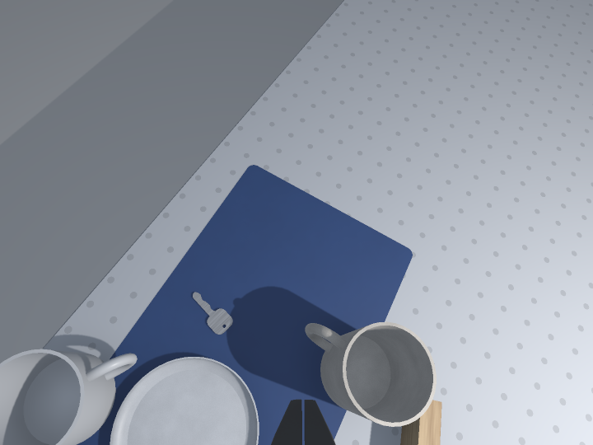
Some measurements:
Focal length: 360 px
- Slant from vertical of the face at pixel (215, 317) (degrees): 89
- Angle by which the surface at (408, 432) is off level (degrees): 90
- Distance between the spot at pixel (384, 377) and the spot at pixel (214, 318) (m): 0.20
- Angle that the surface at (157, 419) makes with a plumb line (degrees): 90
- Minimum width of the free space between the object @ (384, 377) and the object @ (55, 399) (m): 0.17
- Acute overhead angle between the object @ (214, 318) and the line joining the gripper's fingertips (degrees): 45
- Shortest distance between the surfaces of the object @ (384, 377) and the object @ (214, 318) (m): 0.09
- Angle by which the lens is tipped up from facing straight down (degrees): 23
